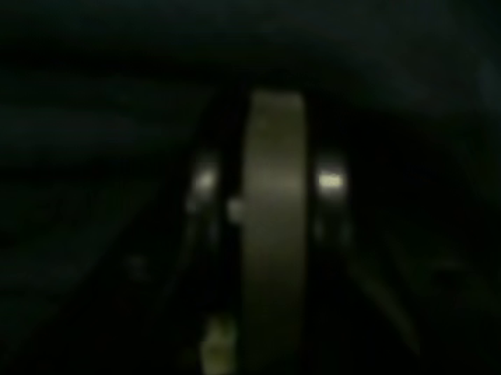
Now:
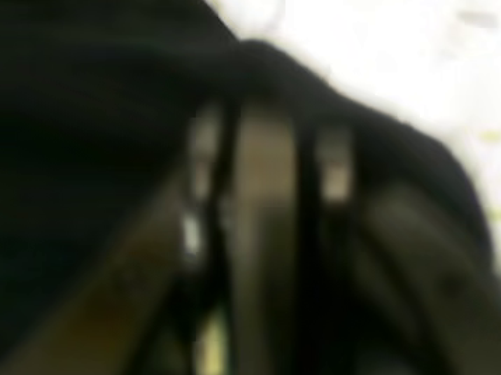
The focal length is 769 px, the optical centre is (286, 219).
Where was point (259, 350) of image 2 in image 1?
on the gripper
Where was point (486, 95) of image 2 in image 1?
out of view
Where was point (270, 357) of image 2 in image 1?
on the gripper
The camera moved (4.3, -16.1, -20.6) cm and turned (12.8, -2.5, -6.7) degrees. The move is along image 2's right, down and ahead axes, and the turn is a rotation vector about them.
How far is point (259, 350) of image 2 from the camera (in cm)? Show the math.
Match in image 1: it moves with the camera, so can't triangulate
Estimated depth ≈ 9.8 cm
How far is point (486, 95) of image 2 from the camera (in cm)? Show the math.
Match in image 1: out of view, so can't triangulate
Estimated depth ≈ 29.5 cm
